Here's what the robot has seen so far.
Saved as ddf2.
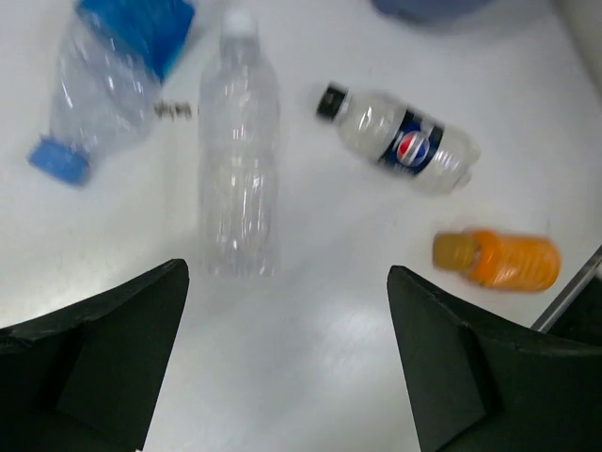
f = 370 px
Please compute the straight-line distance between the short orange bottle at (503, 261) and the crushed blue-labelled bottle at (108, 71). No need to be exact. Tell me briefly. Roughly 37 cm in a straight line.
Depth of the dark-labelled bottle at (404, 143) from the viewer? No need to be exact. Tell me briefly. About 33 cm.
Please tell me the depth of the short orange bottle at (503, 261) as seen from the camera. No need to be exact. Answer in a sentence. The short orange bottle at (503, 261) sits about 35 cm away.
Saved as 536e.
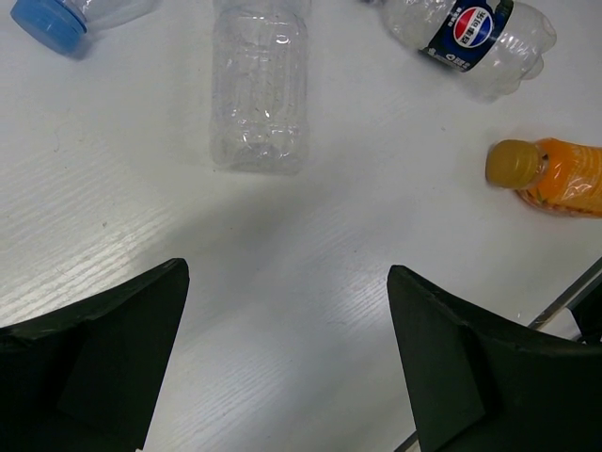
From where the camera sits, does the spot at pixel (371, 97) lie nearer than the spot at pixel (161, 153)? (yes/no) no
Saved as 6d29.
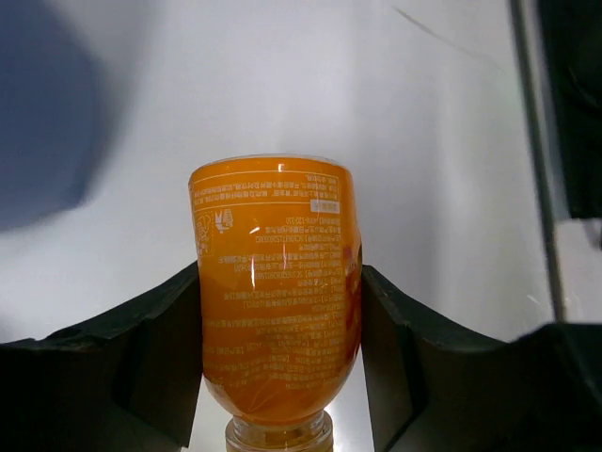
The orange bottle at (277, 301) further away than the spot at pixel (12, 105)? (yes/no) no
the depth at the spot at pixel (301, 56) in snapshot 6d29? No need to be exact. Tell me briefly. About 30 cm.
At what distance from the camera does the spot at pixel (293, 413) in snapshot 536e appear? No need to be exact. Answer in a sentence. I'd estimate 27 cm.
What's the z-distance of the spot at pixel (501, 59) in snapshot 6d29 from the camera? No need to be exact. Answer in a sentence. It's 27 cm away.
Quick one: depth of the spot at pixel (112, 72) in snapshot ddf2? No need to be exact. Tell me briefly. 26 cm, roughly.
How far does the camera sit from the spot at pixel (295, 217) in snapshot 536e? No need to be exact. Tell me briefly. Looks like 27 cm.
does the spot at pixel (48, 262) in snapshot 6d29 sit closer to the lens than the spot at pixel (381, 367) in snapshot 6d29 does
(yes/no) no
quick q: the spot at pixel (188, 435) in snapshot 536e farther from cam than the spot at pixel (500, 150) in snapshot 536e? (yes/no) no
